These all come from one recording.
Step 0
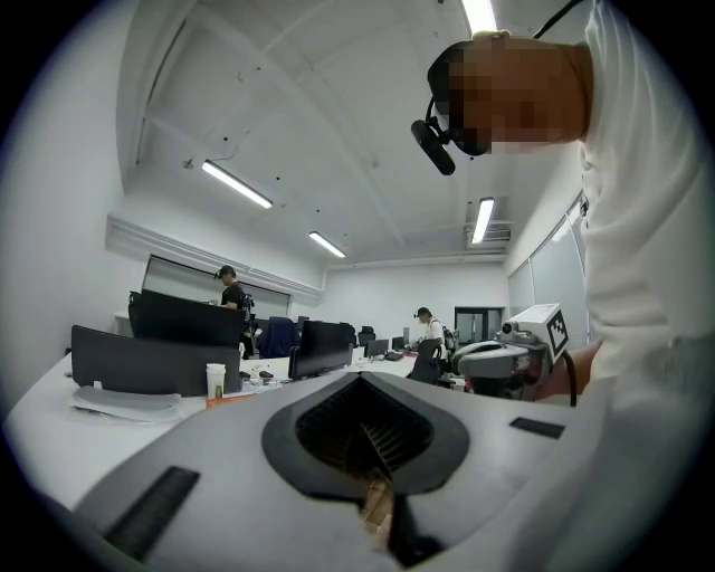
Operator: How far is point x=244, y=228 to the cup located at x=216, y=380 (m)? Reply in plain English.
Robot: The distance is about 3.88 m.
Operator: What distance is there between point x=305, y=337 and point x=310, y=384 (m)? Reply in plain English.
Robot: I get 1.02 m.
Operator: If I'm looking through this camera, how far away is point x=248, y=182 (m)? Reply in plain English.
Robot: It's about 2.56 m away.
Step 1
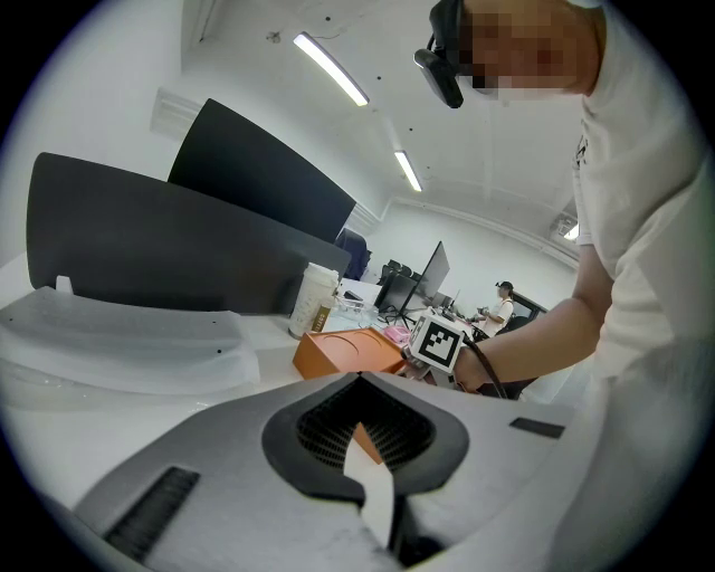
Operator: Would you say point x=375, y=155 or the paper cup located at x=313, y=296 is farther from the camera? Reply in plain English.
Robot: Point x=375, y=155 is the farther one.
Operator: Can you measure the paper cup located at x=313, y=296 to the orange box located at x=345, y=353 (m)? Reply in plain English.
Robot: Looks like 0.15 m.
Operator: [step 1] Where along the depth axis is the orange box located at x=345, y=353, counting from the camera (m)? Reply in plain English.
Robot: About 0.33 m.
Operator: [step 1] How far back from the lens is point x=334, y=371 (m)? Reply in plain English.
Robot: About 0.27 m.
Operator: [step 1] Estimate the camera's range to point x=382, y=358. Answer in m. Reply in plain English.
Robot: Point x=382, y=358 sits about 0.38 m away.
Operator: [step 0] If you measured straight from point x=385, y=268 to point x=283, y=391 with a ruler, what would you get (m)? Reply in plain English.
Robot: About 4.66 m apart.
